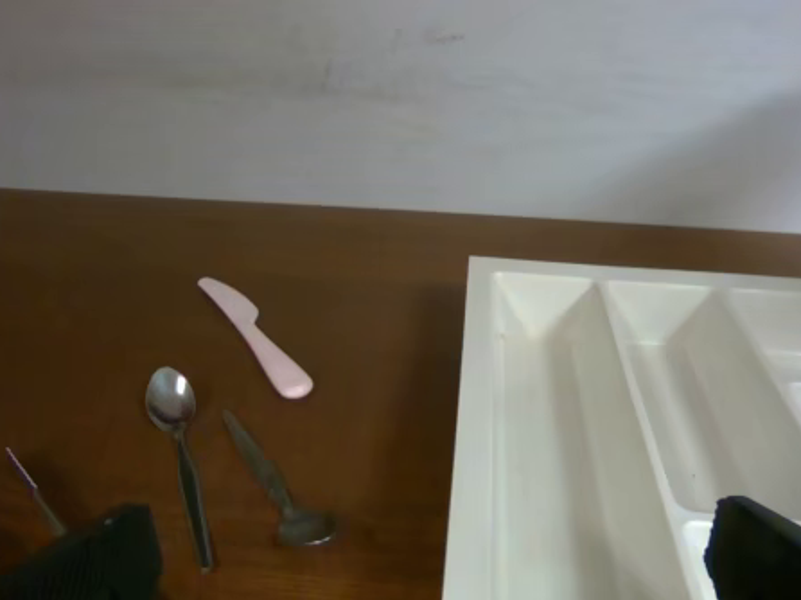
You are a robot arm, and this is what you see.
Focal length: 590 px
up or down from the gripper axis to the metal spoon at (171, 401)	down
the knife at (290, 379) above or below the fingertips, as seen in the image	above
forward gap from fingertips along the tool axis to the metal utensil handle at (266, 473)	17.8 cm
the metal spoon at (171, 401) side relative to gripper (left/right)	left
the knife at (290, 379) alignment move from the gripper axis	9.8 cm to the left; 12.8 cm down
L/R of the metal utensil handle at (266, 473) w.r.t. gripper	left
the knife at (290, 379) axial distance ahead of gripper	25.6 cm
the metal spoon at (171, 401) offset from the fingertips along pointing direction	22.0 cm
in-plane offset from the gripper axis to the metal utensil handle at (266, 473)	9.4 cm to the left; 14.0 cm down
